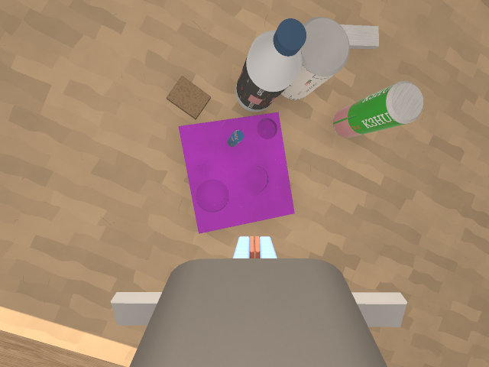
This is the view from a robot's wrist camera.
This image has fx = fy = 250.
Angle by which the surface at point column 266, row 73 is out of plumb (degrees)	30
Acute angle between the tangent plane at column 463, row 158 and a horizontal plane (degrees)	0
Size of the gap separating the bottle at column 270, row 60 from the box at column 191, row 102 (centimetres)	4.1
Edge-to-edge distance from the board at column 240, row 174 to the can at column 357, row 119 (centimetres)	9.8
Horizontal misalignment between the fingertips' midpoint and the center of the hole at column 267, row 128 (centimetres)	13.6
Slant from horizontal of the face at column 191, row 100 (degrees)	0
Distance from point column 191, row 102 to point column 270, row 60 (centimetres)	16.2
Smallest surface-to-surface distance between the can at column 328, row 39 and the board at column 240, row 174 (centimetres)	3.1
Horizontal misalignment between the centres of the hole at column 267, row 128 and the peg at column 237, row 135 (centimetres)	6.1
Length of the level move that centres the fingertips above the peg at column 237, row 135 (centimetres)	9.3
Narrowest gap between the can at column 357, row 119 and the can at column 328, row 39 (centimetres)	5.9
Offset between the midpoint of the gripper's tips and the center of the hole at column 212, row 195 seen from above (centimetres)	1.7
